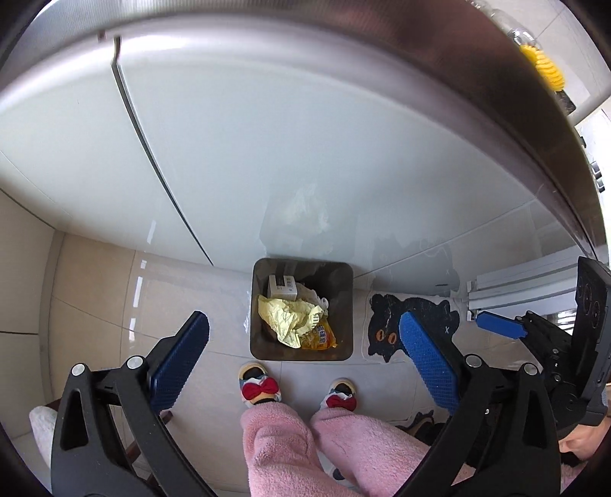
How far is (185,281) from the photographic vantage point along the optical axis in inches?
27.88

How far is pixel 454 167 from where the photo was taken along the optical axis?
0.152 m

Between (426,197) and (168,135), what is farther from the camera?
(426,197)

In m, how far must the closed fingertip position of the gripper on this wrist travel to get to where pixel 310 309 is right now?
0.383

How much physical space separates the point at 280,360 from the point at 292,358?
2.5 cm

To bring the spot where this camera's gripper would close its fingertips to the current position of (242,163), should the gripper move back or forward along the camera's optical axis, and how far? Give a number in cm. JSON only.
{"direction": "forward", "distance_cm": 5.7}

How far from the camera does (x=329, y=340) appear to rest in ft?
1.584

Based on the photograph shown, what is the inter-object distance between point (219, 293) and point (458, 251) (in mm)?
685

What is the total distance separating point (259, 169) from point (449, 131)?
15.5 cm

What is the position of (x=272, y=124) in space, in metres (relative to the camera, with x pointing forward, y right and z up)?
(0.141, -0.022, 0.081)

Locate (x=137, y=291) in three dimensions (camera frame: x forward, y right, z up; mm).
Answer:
(654, -584, -158)

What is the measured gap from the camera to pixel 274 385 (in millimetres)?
636

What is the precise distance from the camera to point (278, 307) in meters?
0.452

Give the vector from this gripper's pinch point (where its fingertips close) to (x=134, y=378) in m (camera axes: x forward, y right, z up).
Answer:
(-0.077, -0.057, -0.010)

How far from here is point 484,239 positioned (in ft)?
0.899

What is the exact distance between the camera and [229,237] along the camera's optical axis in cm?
39.4

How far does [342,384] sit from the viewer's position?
71.4 cm

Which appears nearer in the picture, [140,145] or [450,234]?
[140,145]

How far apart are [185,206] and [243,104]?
20.2 centimetres

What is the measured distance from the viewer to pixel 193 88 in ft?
0.356

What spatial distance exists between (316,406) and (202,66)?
2.987 ft

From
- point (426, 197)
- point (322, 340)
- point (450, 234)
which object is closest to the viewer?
point (426, 197)

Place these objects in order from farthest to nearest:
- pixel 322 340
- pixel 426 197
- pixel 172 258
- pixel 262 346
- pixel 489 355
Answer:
pixel 489 355 > pixel 172 258 > pixel 322 340 > pixel 262 346 > pixel 426 197

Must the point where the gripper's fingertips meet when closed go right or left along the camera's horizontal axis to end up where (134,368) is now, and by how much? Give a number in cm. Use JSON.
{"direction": "left", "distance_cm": 6.0}

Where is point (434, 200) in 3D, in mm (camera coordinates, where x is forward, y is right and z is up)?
(204, 127, 45)

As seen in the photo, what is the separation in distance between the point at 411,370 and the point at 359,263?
68.5cm

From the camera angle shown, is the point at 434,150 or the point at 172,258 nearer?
the point at 434,150
